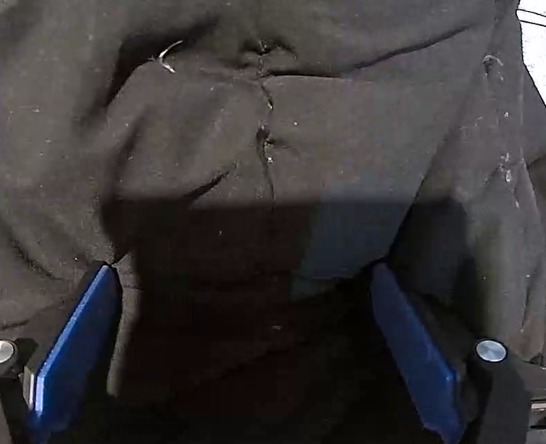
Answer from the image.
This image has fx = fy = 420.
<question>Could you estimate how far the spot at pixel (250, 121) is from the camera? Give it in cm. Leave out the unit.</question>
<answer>9.2</answer>
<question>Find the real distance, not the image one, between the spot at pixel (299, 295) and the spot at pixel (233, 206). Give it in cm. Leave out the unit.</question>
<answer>3.1</answer>
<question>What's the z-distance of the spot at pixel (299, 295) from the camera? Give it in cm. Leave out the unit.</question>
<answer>11.0</answer>
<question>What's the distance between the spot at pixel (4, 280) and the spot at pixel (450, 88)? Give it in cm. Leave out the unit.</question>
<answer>13.2</answer>
